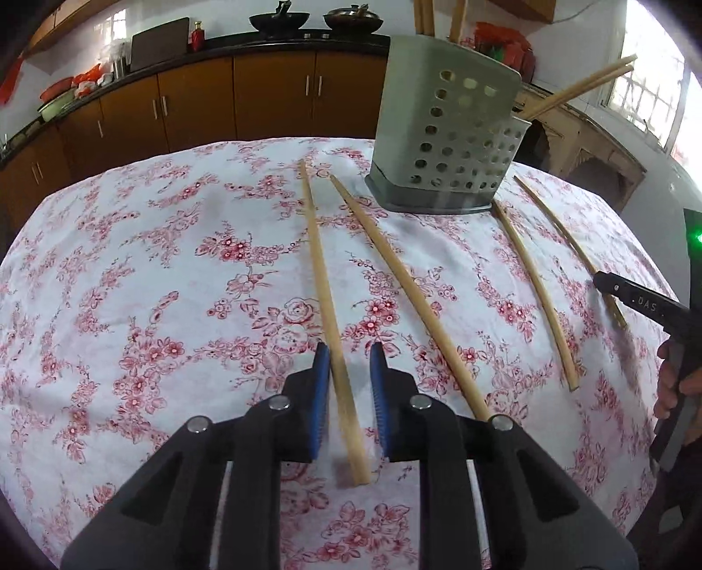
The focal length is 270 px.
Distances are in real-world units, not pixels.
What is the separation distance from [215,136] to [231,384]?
138.7 cm

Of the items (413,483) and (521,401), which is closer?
(413,483)

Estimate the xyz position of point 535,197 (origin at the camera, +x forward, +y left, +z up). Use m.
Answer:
(0.296, -0.258, 0.124)

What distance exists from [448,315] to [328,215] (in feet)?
0.375

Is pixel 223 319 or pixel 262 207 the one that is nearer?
pixel 223 319

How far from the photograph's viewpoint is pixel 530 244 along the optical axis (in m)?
0.221

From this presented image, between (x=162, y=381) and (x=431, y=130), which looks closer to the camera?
(x=162, y=381)

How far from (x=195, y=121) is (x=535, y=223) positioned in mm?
1402

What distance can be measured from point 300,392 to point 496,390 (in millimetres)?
111

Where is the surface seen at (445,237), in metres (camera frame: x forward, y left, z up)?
(0.202, -0.075, 0.038)

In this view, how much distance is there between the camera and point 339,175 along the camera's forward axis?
0.798 feet

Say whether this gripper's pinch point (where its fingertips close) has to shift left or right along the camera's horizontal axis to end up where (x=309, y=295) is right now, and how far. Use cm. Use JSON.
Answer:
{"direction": "left", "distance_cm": 2.3}

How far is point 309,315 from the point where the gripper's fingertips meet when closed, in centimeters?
3.2

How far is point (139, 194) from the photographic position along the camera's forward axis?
20.3 centimetres

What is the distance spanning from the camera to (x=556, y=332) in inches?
6.07

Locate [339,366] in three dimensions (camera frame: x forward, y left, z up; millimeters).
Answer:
(128, 5, -39)

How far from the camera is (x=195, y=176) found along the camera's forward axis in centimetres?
22.6

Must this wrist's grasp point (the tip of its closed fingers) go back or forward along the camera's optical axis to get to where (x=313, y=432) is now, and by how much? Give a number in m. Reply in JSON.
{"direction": "back", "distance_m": 0.064}

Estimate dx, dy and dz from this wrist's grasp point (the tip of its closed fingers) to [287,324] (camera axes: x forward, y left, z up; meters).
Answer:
(0.009, 0.033, 0.014)

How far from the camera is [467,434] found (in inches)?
2.49

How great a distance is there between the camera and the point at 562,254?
222 mm

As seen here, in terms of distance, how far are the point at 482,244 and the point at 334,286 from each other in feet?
0.441

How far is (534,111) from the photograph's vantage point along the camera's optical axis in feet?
0.506

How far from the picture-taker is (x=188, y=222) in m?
0.181

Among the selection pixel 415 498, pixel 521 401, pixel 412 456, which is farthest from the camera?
pixel 521 401

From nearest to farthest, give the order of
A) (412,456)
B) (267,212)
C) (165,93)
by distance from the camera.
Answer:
(412,456), (267,212), (165,93)

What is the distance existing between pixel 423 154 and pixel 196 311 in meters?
0.185
